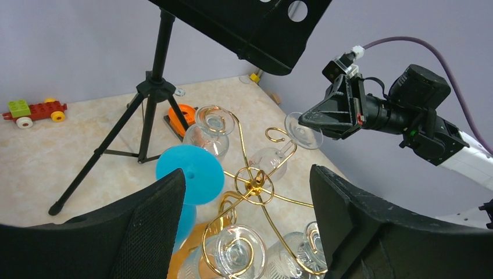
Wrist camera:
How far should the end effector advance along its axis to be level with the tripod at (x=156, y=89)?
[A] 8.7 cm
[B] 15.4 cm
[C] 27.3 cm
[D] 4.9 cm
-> [C] 27.3 cm
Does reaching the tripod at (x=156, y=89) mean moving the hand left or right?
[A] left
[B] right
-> [A] left
